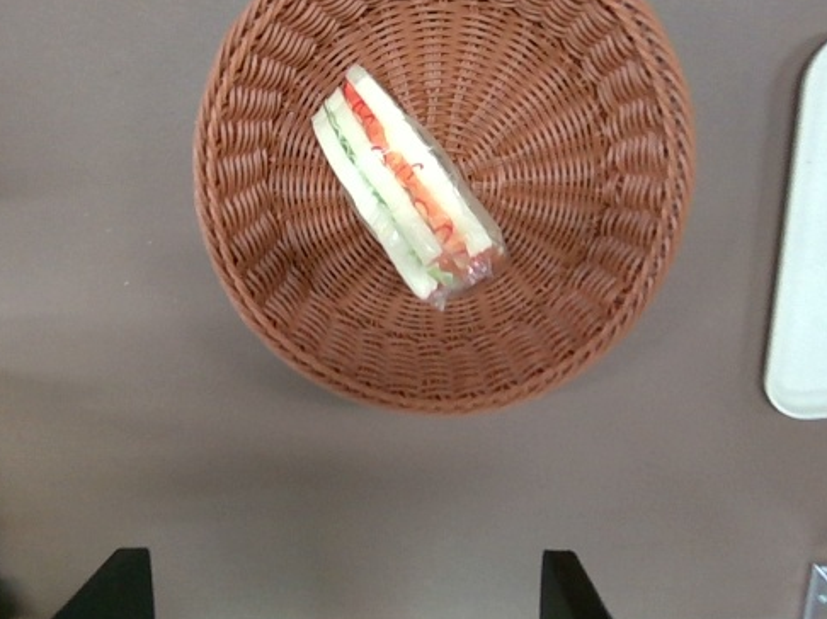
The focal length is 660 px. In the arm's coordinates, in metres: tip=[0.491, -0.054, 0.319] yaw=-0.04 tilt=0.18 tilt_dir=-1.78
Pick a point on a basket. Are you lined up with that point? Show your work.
Basket: at (530, 58)
Going straight down, the gripper lands at: (393, 277)
Offset right in the image ≈ 0.085 m
Offset up in the image ≈ 0.135 m
Image right, in the arm's axes = (cos(yaw), sin(yaw)) = (cos(-0.04), sin(-0.04)) = (0.999, -0.040)
Image up, in the arm's axes = (-sin(yaw), cos(yaw)) = (0.040, 0.999)
Move = offset right * image right + offset up * image up = 0.085 * (0.999, -0.040) + 0.135 * (0.040, 0.999) = (0.090, 0.131) m
Goal = tip + move = (0.491, -0.054) + (0.090, 0.131) = (0.581, 0.077) m
Distance to move = sqrt(0.090^2 + 0.131^2) = 0.159 m
Lined up (within 0.02 m)? 0.159 >= 0.02, so no
